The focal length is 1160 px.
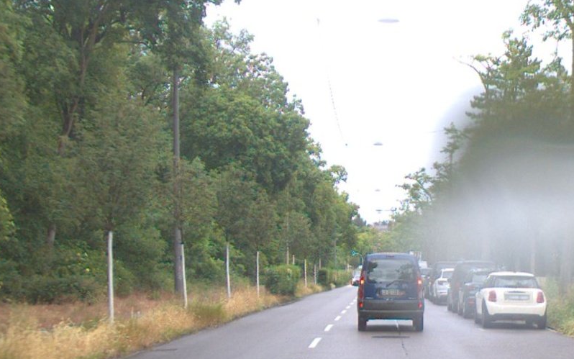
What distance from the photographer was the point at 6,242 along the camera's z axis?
34.7 metres

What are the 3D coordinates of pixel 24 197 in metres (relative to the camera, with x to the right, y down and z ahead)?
(-8.10, 0.56, 37.23)

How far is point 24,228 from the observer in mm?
38127

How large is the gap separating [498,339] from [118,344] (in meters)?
8.43

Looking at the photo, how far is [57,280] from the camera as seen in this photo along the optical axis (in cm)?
4164

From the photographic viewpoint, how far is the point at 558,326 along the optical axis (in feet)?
95.8

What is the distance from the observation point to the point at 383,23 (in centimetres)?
2565

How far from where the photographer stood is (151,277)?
190 ft

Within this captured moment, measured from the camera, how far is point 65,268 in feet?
148

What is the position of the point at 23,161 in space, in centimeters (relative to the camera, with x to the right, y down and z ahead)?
(-879, -54, 4049)

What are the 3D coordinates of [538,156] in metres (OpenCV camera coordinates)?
(9.31, -0.83, 42.60)

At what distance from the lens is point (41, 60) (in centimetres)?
4366

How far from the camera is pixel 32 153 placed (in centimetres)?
4061
